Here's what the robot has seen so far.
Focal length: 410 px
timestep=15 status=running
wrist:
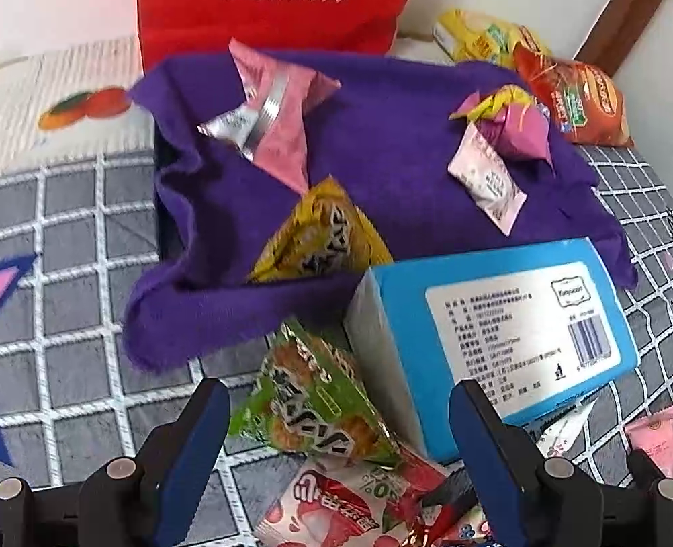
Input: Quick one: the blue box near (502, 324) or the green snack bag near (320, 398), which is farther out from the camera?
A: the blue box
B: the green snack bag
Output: A
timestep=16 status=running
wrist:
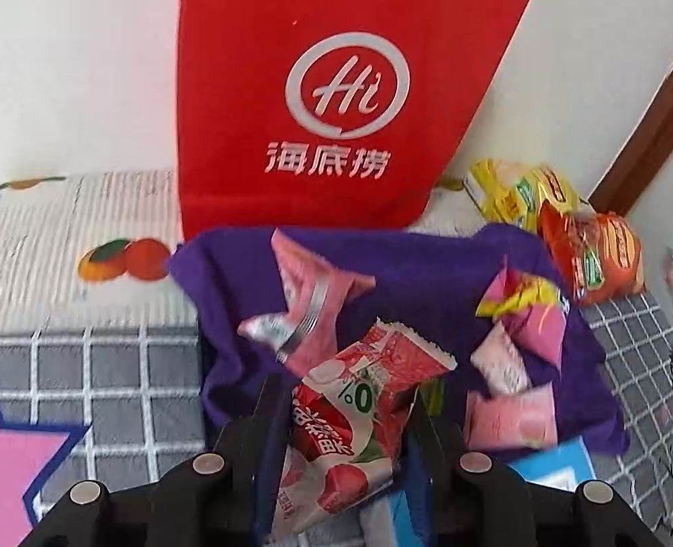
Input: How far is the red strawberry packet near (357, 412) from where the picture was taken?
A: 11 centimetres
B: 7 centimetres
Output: A
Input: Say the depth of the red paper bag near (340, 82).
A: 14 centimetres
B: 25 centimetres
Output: B
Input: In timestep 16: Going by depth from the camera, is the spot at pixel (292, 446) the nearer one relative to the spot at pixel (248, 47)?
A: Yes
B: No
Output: A
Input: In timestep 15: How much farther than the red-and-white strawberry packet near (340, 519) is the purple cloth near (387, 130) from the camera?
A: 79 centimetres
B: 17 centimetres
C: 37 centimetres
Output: B
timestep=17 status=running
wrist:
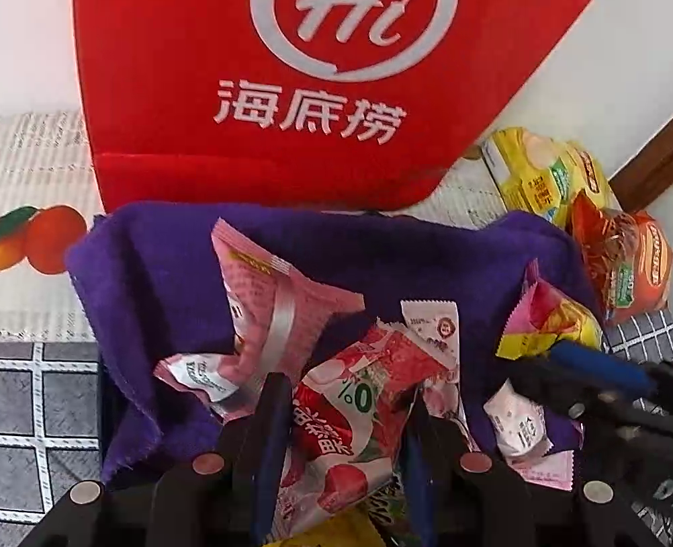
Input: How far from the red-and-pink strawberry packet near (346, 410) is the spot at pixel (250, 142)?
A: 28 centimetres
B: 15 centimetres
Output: B
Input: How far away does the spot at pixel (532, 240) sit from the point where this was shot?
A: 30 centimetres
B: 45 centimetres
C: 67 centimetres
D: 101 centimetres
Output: A
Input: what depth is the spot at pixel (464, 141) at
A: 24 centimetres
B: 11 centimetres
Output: A
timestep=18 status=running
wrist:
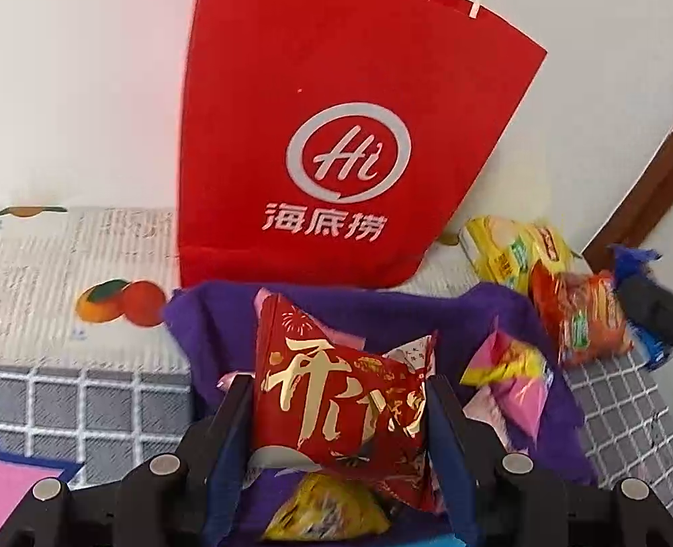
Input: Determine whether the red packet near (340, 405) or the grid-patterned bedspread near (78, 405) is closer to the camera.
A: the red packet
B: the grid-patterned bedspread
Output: A
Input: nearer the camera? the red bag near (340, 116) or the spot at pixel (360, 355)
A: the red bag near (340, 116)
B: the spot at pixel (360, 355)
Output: B
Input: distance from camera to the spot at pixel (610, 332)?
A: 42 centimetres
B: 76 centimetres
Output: A
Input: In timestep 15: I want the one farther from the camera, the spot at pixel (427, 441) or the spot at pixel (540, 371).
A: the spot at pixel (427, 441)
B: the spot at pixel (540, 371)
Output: B
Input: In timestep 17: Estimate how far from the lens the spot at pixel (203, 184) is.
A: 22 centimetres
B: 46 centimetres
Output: A
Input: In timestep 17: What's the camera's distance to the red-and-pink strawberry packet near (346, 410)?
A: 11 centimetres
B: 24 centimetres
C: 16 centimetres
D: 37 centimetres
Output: A
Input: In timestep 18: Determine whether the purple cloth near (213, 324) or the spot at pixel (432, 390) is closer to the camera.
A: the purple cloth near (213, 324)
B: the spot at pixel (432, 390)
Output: B
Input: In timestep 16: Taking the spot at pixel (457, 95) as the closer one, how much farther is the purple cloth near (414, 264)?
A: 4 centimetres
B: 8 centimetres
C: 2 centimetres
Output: B
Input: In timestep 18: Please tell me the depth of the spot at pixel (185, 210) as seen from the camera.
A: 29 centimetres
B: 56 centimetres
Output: A
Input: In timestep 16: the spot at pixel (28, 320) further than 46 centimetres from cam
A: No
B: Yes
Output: A
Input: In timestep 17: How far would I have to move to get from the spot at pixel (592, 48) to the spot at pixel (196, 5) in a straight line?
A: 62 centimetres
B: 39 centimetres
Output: B
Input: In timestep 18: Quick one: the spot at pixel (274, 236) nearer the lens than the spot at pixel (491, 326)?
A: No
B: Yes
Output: B
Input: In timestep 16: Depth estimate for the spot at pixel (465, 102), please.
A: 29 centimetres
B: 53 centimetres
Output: A
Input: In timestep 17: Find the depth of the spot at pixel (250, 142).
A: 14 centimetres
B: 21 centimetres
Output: B
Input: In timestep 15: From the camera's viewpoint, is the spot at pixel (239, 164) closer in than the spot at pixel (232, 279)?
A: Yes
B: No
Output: B
